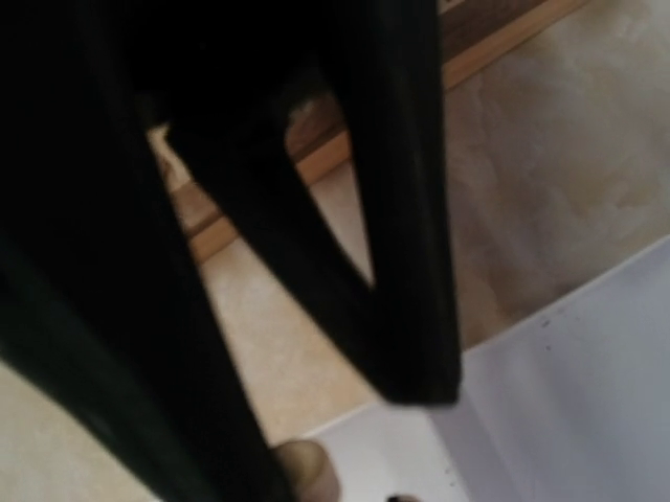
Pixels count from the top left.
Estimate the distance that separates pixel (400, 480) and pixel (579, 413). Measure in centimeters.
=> About 6.8 centimetres.
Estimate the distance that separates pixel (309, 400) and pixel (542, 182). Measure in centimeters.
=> About 12.4 centimetres.
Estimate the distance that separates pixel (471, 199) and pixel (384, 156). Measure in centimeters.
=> About 13.7 centimetres.
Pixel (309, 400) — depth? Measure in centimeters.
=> About 19.2 centimetres.
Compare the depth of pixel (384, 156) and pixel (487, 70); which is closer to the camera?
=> Pixel (384, 156).
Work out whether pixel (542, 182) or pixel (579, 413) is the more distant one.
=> Pixel (542, 182).
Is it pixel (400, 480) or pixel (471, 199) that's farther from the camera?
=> Pixel (471, 199).
